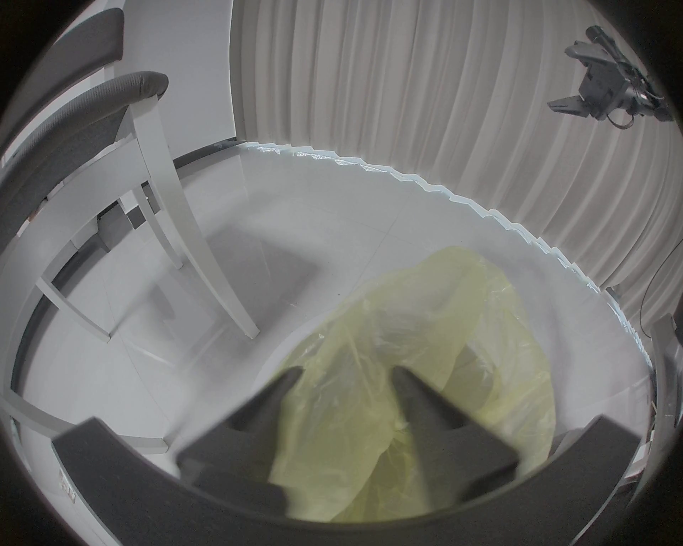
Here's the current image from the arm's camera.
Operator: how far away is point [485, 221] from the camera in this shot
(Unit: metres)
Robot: 0.874
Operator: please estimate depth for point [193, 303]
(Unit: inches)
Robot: 15.8
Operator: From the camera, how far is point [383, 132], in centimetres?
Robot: 95.8
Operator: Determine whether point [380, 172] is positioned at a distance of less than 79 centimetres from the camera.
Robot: No.
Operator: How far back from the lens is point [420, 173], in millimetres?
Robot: 1050
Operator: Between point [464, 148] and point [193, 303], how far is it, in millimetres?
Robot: 1417
